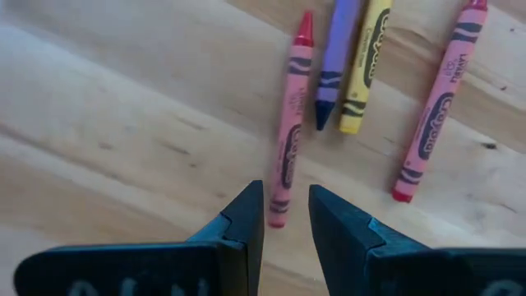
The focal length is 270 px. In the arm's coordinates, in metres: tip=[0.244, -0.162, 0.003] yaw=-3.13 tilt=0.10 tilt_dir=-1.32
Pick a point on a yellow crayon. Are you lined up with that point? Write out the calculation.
Yellow crayon: at (364, 69)
Where the gripper would land: (291, 182)
Offset right in the image ≈ 0.027 m
Offset up in the image ≈ 0.049 m
Image right, in the arm's axes = (cos(yaw), sin(yaw)) = (cos(-3.13), sin(-3.13)) = (-1.000, -0.012)
Image up, in the arm's axes = (-sin(yaw), cos(yaw)) = (0.012, -1.000)
Move = offset right · image right + offset up · image up = 0.027 · (-1.000, -0.012) + 0.049 · (0.012, -1.000) = (-0.026, -0.049) m
New position = tip + move = (0.244, -0.162) + (-0.026, -0.049) = (0.218, -0.211) m
Distance to move = √((-0.026)² + (-0.049)²) = 0.055 m
Lined up (within 0.02 m)? 0.055 ≥ 0.02, so no
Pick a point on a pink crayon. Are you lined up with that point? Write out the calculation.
Pink crayon: at (472, 20)
Where the gripper would land: (291, 182)
Offset right in the image ≈ 0.068 m
Offset up in the image ≈ 0.067 m
Image right, in the arm's axes = (cos(yaw), sin(yaw)) = (cos(-3.13), sin(-3.13)) = (-1.000, -0.012)
Image up, in the arm's axes = (-sin(yaw), cos(yaw)) = (0.012, -1.000)
Move = offset right · image right + offset up · image up = 0.068 · (-1.000, -0.012) + 0.067 · (0.012, -1.000) = (-0.067, -0.068) m
New position = tip + move = (0.244, -0.162) + (-0.067, -0.068) = (0.177, -0.230) m
Distance to move = √((-0.067)² + (-0.068)²) = 0.095 m
Lined up (within 0.02 m)? 0.095 ≥ 0.02, so no
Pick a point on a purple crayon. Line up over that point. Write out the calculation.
Purple crayon: at (346, 15)
Where the gripper would land: (291, 182)
Offset right in the image ≈ 0.019 m
Offset up in the image ≈ 0.069 m
Image right, in the arm's axes = (cos(yaw), sin(yaw)) = (cos(-3.13), sin(-3.13)) = (-1.000, -0.012)
Image up, in the arm's axes = (-sin(yaw), cos(yaw)) = (0.012, -1.000)
Move = offset right · image right + offset up · image up = 0.019 · (-1.000, -0.012) + 0.069 · (0.012, -1.000) = (-0.018, -0.069) m
New position = tip + move = (0.244, -0.162) + (-0.018, -0.069) = (0.226, -0.231) m
Distance to move = √((-0.018)² + (-0.069)²) = 0.071 m
Lined up already (within 0.02 m)? 0.071 ≥ 0.02, so no
